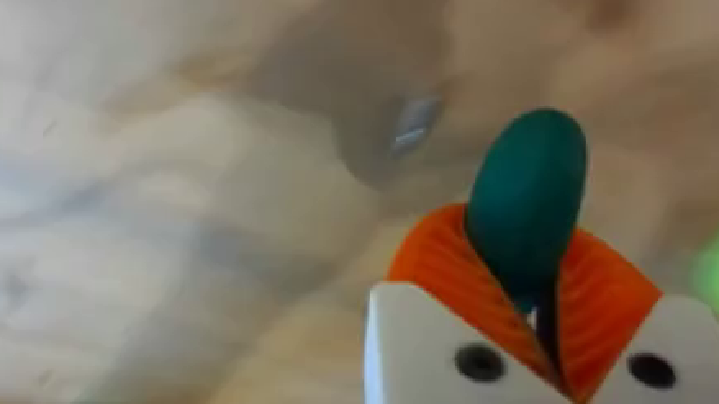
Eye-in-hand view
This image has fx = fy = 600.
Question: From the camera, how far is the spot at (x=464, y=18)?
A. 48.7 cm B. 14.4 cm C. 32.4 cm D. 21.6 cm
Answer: D. 21.6 cm

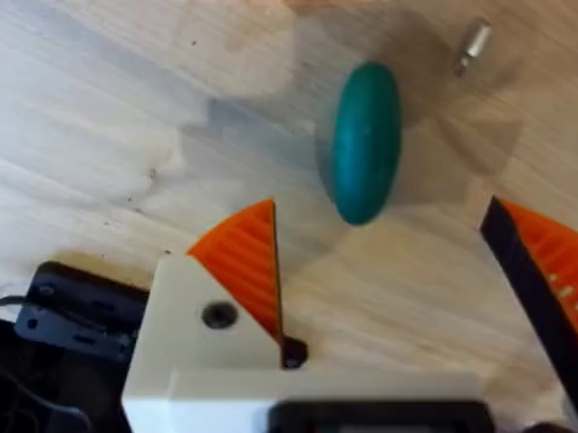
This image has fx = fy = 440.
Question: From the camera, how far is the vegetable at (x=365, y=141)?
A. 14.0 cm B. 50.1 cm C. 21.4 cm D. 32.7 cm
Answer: C. 21.4 cm

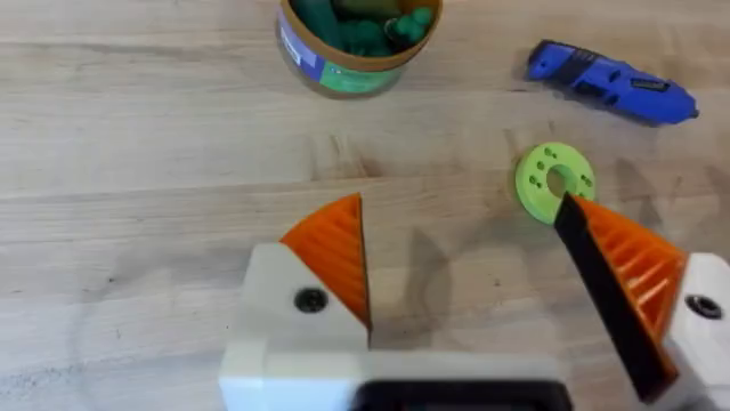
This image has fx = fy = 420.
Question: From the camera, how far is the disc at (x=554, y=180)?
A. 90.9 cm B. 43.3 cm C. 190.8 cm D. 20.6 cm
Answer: B. 43.3 cm

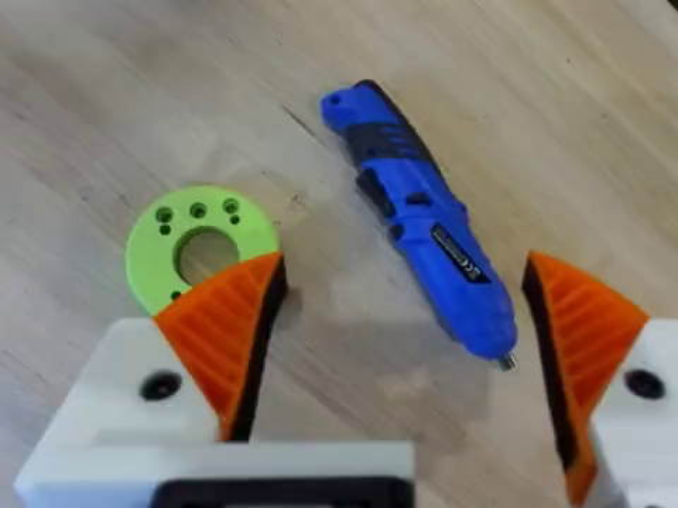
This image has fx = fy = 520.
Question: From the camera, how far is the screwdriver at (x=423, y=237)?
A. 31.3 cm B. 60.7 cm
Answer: A. 31.3 cm

